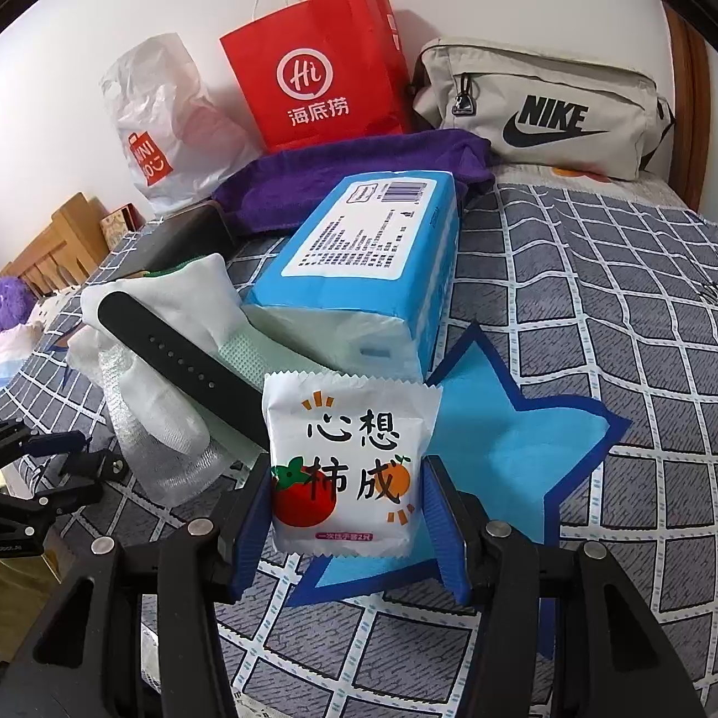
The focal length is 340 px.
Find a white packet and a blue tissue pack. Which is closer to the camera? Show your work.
White packet: at (349, 439), depth ≈ 11.0 cm
Blue tissue pack: at (355, 290), depth ≈ 14.8 cm
Depths: 11.0 < 14.8
Answer: white packet
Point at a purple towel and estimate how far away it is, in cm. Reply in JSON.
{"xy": [275, 193], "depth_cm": 40.5}
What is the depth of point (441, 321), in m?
0.20
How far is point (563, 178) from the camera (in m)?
0.30
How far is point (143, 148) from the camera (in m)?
0.38
